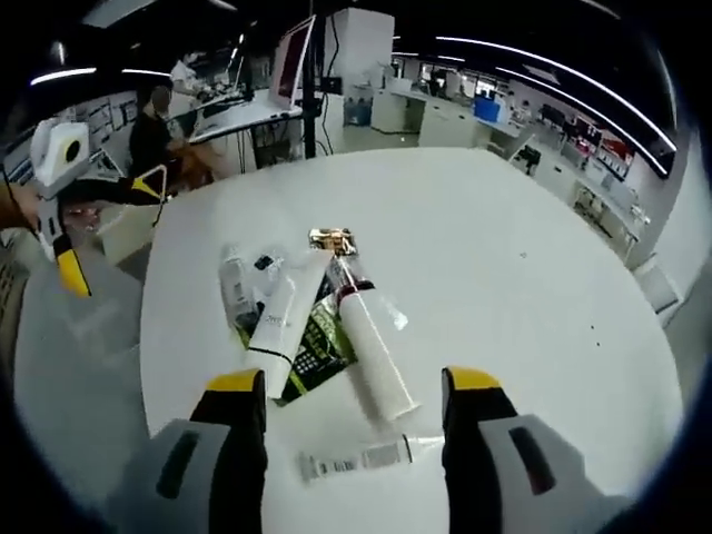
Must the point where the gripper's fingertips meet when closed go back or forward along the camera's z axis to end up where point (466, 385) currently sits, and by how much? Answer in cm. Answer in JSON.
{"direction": "back", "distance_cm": 4.8}

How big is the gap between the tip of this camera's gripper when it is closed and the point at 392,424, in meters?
0.10

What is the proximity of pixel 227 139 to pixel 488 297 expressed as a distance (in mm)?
1784

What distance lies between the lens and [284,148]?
200.7 centimetres

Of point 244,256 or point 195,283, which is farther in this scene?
point 244,256

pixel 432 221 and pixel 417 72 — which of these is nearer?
pixel 432 221

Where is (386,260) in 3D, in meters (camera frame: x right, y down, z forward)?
(0.045, -0.008, 0.318)

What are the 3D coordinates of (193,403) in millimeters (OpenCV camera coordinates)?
(-162, 138, 165)

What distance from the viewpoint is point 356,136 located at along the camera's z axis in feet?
9.92

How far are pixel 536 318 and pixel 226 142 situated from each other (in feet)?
6.13

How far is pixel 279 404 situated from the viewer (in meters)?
0.18

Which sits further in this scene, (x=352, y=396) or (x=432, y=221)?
(x=432, y=221)

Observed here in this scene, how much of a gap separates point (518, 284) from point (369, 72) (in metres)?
4.25

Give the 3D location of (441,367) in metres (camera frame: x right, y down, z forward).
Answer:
(0.092, 0.105, 0.217)

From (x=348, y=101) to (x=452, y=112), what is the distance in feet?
6.62

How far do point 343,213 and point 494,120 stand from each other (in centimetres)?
278.9

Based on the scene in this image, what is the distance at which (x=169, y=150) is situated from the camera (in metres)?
1.06

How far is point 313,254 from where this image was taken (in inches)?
11.76

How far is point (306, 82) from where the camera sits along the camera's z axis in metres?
0.49

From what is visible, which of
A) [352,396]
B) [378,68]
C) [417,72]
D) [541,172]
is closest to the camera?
[352,396]

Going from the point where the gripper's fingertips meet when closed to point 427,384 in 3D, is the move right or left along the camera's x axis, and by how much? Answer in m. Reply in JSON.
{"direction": "right", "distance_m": 0.063}

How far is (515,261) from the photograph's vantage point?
339mm

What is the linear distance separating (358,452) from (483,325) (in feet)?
0.68

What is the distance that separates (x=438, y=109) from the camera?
219.2cm

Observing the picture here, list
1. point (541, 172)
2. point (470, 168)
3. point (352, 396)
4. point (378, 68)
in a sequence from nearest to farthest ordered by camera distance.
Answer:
point (352, 396) < point (470, 168) < point (541, 172) < point (378, 68)

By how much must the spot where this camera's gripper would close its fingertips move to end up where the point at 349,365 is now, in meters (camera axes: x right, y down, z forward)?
(-0.015, 0.041, 0.087)

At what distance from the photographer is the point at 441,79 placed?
3.28m
